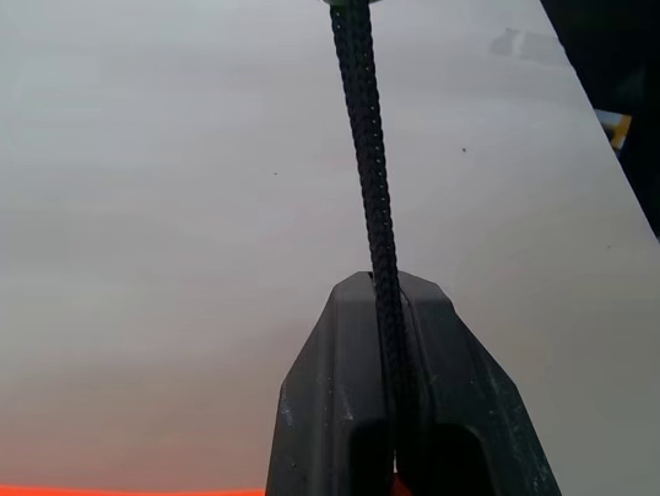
the spot at pixel [333, 324] observed depth (cm) ... 7.5
camera-to-spot at pixel [420, 381] distance (cm) ... 6.5
the spot at pixel [474, 367] camera depth (cm) ... 6.7
the spot at pixel [364, 27] depth (cm) ... 7.1
the spot at pixel [472, 368] depth value (cm) ... 6.6
